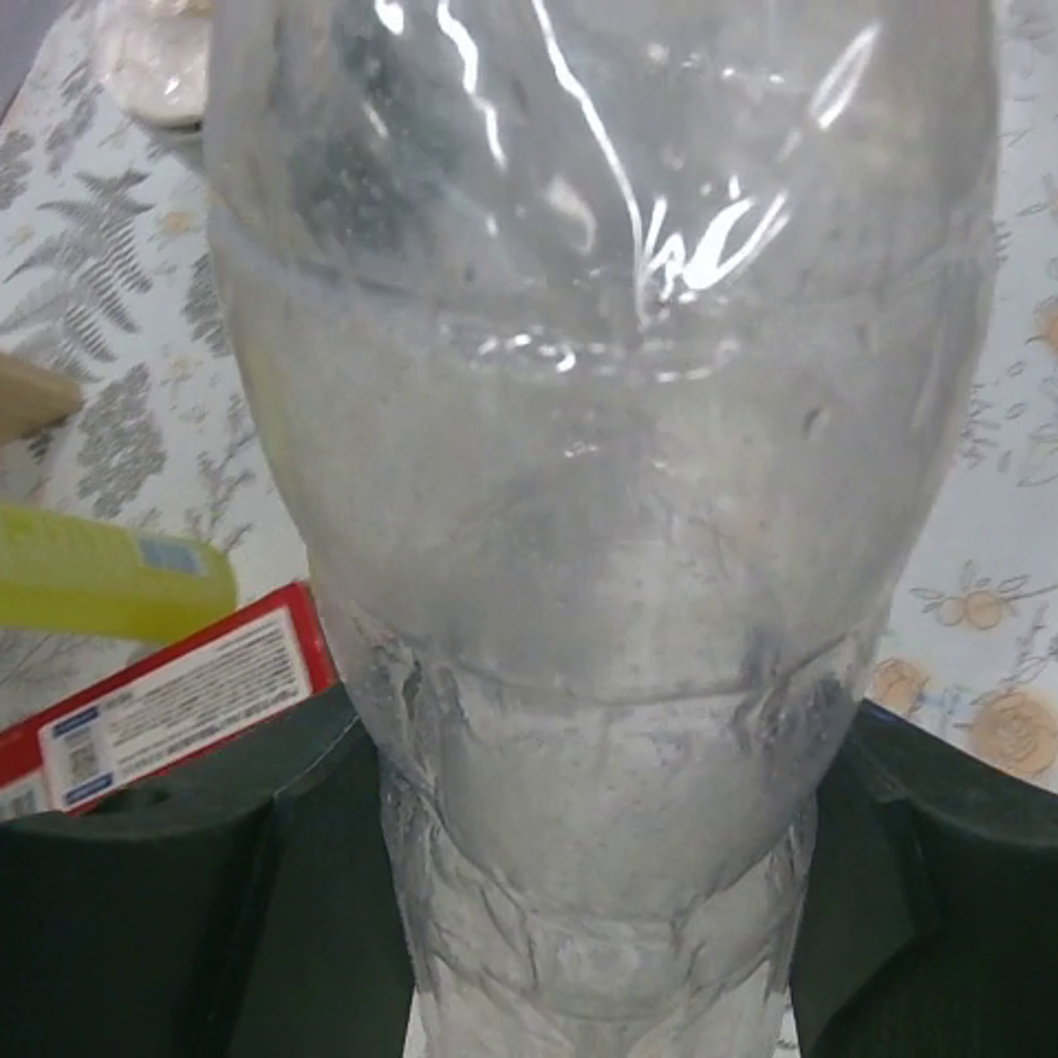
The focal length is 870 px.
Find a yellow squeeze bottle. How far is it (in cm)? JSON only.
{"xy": [1, 563], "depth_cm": 27.4}
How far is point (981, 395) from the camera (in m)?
0.305
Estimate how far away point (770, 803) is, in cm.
8.5
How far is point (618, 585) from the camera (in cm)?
7.5
